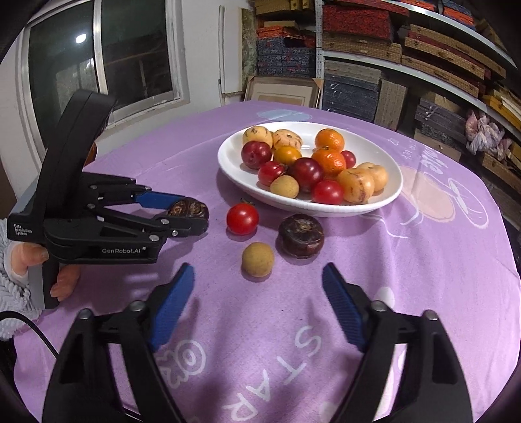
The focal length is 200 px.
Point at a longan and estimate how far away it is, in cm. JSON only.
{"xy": [257, 259], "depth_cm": 14.7}
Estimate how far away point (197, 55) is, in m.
1.067
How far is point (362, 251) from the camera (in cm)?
17.0
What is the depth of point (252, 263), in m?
0.146
